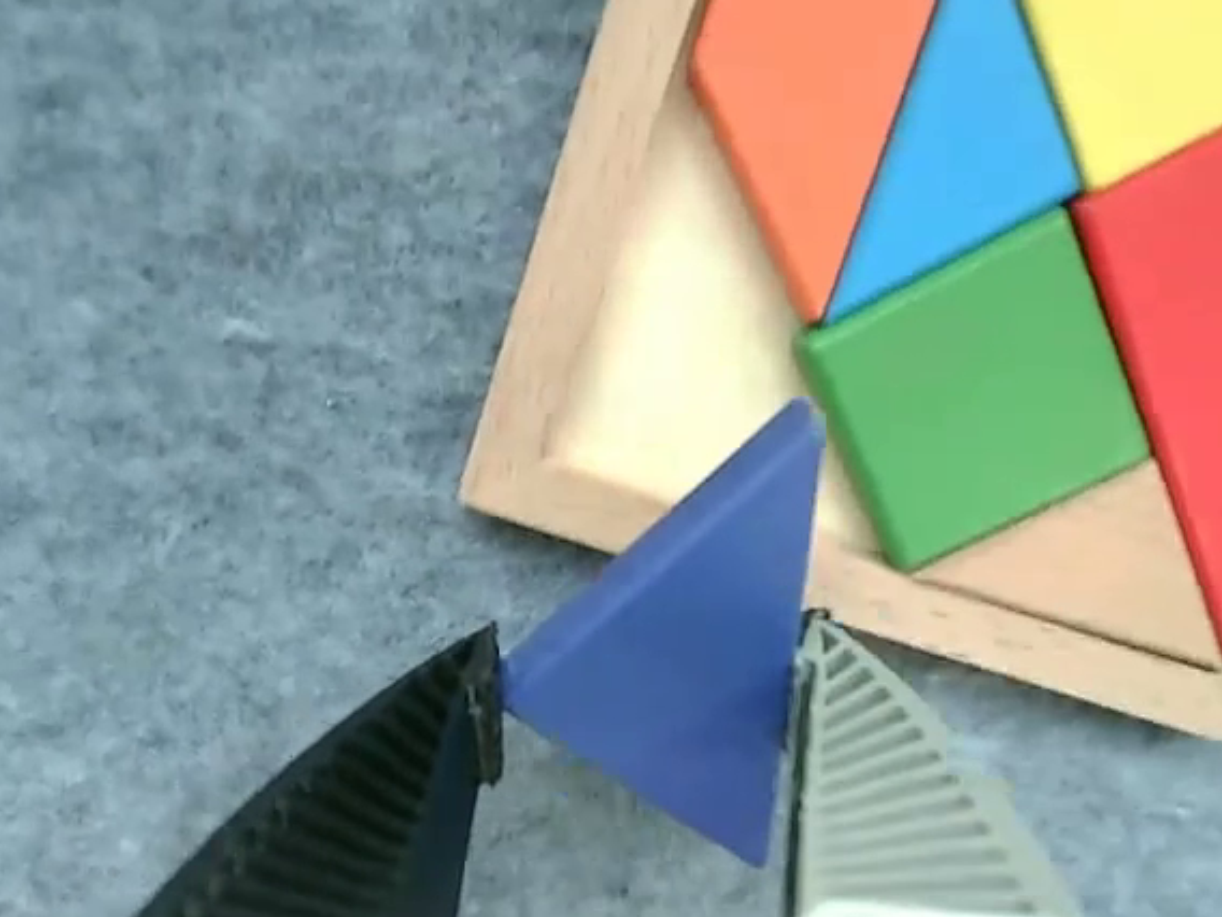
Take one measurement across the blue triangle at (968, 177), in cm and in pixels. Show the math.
Actual span ≈ 2.1 cm
Endpoints: (887, 148), (1049, 207)
Apparent span = √((1049 - 887)² + (207 - 148)²) = 172 px
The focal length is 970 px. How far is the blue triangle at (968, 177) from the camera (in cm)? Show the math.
Distance from the camera = focal length · actual span / apparent span = 970 · 2.1 / 172 = 11.8 cm
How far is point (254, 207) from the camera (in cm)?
12.8
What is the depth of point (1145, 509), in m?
0.132
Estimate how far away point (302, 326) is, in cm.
13.2
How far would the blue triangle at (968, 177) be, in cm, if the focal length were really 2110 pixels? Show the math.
Distance from the camera = focal length · actual span / apparent span = 2110 · 2.1 / 172 = 25.8 cm
